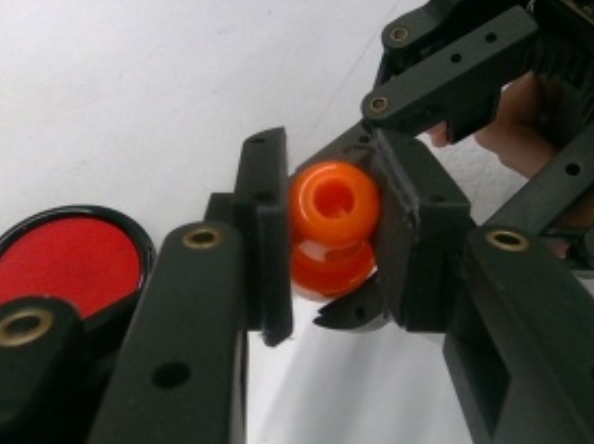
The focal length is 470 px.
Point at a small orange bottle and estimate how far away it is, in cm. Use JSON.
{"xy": [332, 191], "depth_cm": 10.5}
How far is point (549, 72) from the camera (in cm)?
12.9
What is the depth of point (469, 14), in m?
0.130
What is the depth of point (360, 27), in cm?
31.6
